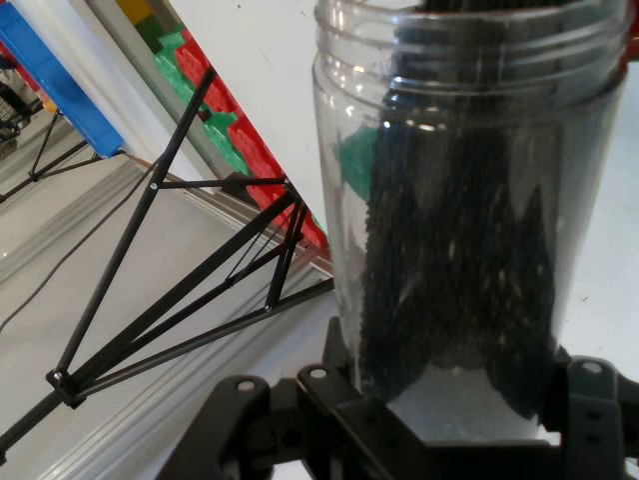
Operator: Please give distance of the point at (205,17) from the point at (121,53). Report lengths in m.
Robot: My estimate is 0.65 meters.
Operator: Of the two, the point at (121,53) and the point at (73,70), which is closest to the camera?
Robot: The point at (121,53) is closer to the camera.
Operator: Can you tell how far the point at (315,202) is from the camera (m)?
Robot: Roughly 0.76 meters.
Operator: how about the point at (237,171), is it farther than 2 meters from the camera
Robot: no
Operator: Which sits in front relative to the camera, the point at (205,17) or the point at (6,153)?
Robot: The closer one is the point at (205,17).
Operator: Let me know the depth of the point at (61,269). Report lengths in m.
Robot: Roughly 2.10 meters.
